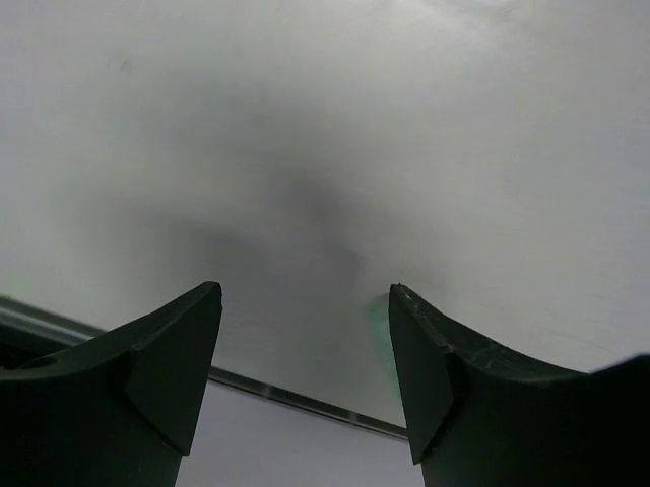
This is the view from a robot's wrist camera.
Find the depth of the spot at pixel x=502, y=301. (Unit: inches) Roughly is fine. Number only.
8
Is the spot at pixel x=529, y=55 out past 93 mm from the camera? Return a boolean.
true
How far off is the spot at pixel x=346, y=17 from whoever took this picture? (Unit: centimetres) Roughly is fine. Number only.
15
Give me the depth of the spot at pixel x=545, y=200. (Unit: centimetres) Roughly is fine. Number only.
18
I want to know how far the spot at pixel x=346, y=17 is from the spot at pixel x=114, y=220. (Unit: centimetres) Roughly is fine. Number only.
14
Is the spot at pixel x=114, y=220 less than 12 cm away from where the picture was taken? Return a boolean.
false
